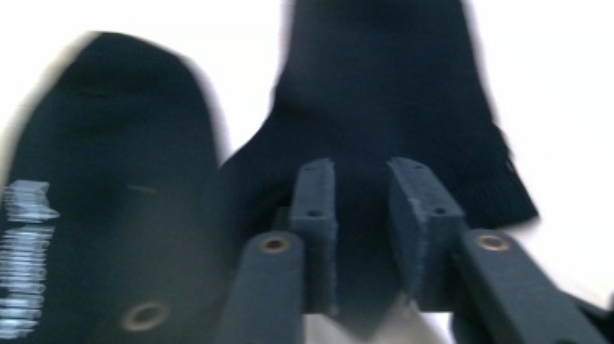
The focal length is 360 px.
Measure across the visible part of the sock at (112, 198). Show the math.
Actual size: about 5.5 cm
Endpoints: (4, 198), (201, 198)
Size in the image = 201 - 4 = 197 px
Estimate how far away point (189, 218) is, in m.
0.10
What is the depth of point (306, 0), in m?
0.17
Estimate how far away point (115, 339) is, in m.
0.05
